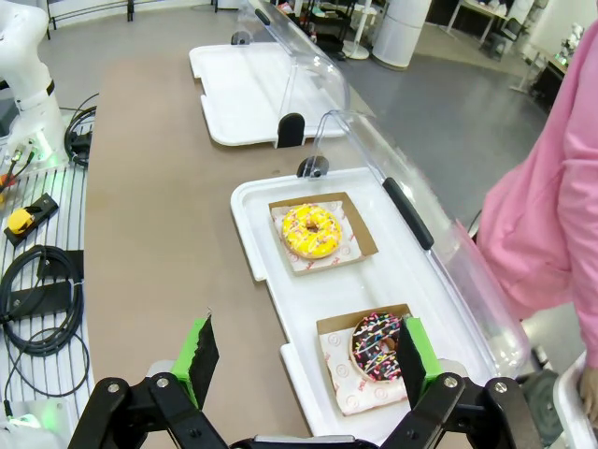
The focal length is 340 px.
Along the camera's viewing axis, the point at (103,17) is 2.930 metres out.
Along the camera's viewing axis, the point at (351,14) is 2.797 metres out.
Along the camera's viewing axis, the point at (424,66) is 3.380 metres out.
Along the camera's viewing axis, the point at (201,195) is 0.562 metres out.
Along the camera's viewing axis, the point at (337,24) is 2.766 metres out.
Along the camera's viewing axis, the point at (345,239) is 0.532 metres out.
